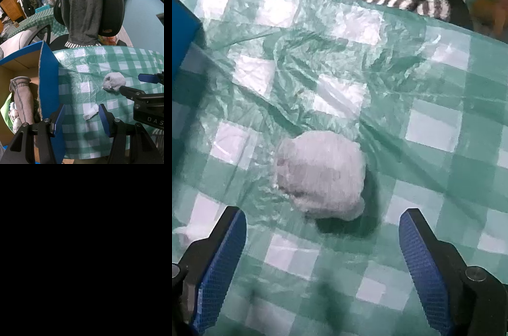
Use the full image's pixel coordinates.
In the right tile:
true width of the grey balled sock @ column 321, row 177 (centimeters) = 5.0
